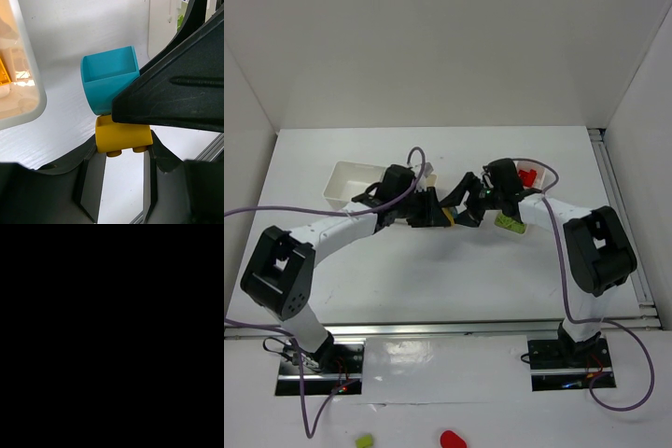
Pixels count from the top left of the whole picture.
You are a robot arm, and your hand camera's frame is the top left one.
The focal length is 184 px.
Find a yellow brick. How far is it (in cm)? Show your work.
Location: (121, 136)
Edges: (95, 134), (151, 134)
Size in the image = 151 - 95 = 56 px
Actual size: about 3.4 cm
Depth = focal length * actual size / size in the image = 184 * 3.4 / 56 = 11.2 cm
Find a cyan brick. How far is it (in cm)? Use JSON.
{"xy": [109, 78], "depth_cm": 10.2}
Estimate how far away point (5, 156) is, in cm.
19.9
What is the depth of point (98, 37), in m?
0.241
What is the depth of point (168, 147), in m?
0.363
